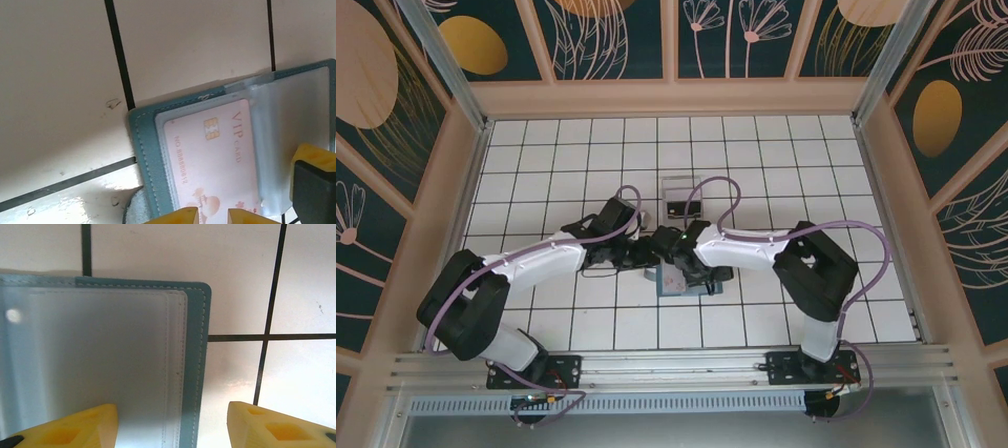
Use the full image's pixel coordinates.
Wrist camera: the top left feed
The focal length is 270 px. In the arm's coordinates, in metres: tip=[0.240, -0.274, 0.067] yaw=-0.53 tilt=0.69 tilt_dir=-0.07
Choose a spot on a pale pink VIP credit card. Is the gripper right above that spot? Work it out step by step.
Pale pink VIP credit card: at (210, 151)
Going straight down, the gripper lands at: (149, 175)
Gap right in the image ≈ 0.035 m
Gap up in the image ≈ 0.008 m
Image right, in the arm's axes = (cos(yaw), sin(yaw)) = (cos(-0.53), sin(-0.53)) = (0.863, -0.506)
Image up, in the arm's axes = (-sin(yaw), cos(yaw)) = (0.506, 0.863)
Move = gap right × image right + gap up × image up = 0.035 × (0.863, -0.506) + 0.008 × (0.506, 0.863) = (0.034, -0.011) m
Target = tip + move = (0.240, -0.274) + (0.034, -0.011) = (0.274, -0.285) m
Distance to move = √(0.034² + (-0.011)²) = 0.036 m
Lined up (within 0.02 m)? 0.036 ≥ 0.02, so no
